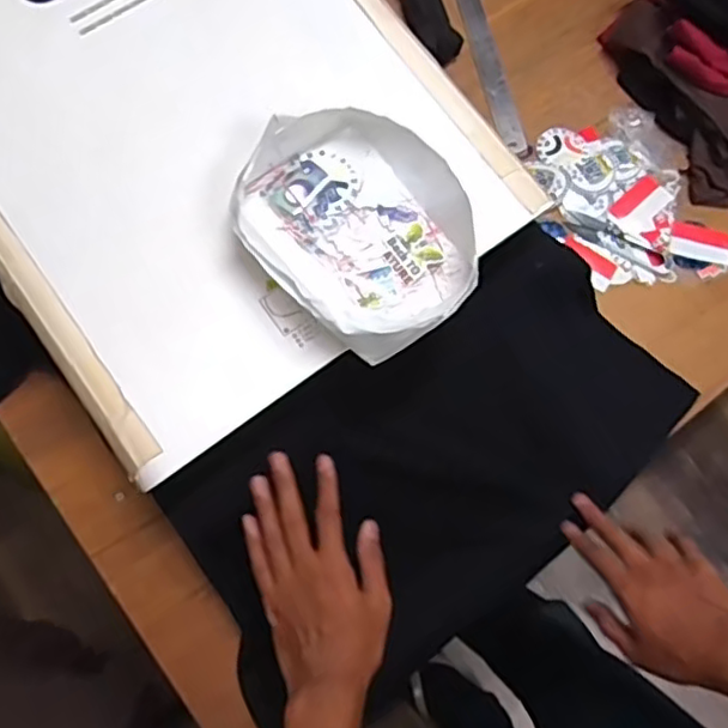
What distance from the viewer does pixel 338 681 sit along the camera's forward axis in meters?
0.534

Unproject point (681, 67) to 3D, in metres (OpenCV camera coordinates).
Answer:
(0.336, -0.313, 0.745)

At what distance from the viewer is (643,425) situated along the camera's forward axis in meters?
0.718

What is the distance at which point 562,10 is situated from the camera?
835 millimetres

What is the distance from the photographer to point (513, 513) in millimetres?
744

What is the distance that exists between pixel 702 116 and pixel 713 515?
0.975 metres

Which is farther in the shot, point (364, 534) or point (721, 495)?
point (721, 495)

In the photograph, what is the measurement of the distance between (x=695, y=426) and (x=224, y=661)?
115.0 centimetres

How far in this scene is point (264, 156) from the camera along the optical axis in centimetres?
55.3

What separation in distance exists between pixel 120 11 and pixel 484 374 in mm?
469

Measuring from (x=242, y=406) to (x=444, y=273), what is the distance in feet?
0.619

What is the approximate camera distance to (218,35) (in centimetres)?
62.4

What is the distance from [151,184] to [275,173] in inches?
4.12

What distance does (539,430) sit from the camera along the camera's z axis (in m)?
0.715

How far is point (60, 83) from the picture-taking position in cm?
61.0

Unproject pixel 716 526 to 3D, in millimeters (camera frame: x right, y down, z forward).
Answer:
(714, 328, 1463)

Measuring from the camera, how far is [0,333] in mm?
745

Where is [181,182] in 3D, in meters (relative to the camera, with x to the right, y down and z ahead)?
(-0.151, -0.150, 0.596)

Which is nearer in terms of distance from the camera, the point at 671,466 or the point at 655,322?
the point at 655,322

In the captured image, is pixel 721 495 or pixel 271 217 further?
pixel 721 495

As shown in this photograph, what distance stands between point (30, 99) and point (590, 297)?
54.0 centimetres

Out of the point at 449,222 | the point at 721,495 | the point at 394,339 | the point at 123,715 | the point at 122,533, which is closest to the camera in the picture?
the point at 394,339

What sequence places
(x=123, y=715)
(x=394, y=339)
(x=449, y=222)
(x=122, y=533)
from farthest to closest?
(x=123, y=715) > (x=122, y=533) > (x=449, y=222) > (x=394, y=339)
